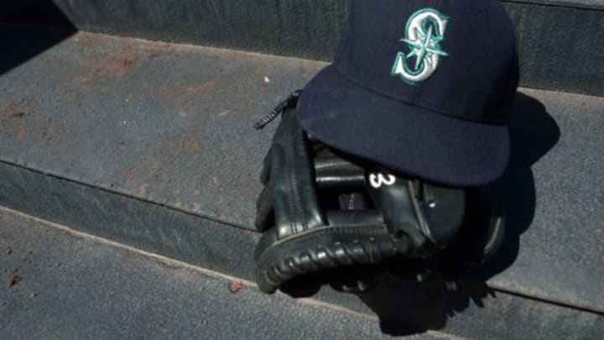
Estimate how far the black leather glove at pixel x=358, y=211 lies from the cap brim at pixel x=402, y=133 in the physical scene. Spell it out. nine centimetres
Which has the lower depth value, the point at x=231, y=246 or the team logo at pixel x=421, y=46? the team logo at pixel x=421, y=46
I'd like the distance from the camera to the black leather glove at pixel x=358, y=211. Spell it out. seventy-seven centimetres
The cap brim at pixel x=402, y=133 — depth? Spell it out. seventy-one centimetres
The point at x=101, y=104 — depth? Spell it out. one hundred twelve centimetres
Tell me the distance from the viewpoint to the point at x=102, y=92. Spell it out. one hundred fifteen centimetres
